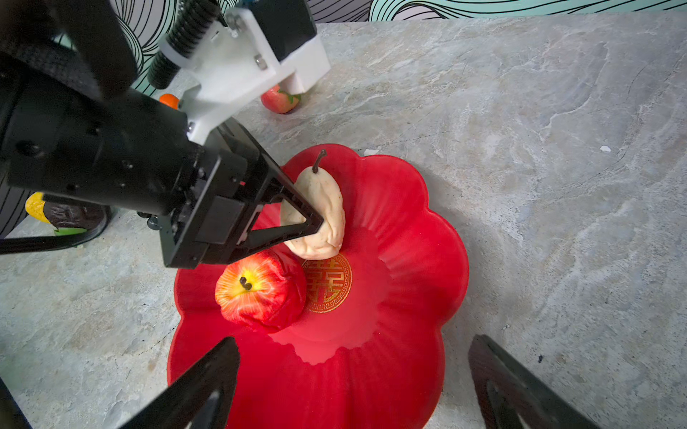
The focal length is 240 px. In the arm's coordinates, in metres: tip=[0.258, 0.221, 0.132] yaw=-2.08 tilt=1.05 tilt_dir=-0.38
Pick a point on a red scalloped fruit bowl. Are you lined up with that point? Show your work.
Red scalloped fruit bowl: pixel (351, 368)
Where the gripper would land if lowered vertically: (380, 363)
Gap right in the picture ~ -0.024 m
Gap up in the picture ~ -0.003 m
Picture right, in the arm's axes = (cos(yaw), sin(yaw)) = (cos(-2.08), sin(-2.08)) = (-0.487, -0.873)
Picture up, in the arm's axes = (-sin(yaw), cos(yaw)) = (0.873, -0.487)
Move = gap right * picture right + gap up * picture up = -0.024 * (-0.487, -0.873) + (-0.003) * (0.873, -0.487) = (0.009, 0.022) m
Goal = tip + move = (0.258, 0.221) + (0.009, 0.022) = (0.267, 0.243) m
Distance to move = sqrt(0.009**2 + 0.022**2) = 0.024 m
Lined up (within 0.02 m)? 0.024 >= 0.02, so no
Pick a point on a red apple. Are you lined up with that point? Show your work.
Red apple: pixel (261, 285)
Where the gripper would land if lowered vertically: (380, 363)
Gap right in the picture ~ -0.086 m
Gap up in the picture ~ 0.047 m
Picture right, in the arm's axes = (cos(yaw), sin(yaw)) = (cos(-2.08), sin(-2.08)) = (-0.487, -0.873)
Picture up, in the arm's axes = (-sin(yaw), cos(yaw)) = (0.873, -0.487)
Move = gap right * picture right + gap up * picture up = -0.086 * (-0.487, -0.873) + 0.047 * (0.873, -0.487) = (0.083, 0.052) m
Goal = tip + move = (0.258, 0.221) + (0.083, 0.052) = (0.341, 0.273) m
Distance to move = sqrt(0.083**2 + 0.052**2) = 0.098 m
Lined up (within 0.02 m)? 0.098 >= 0.02, so no
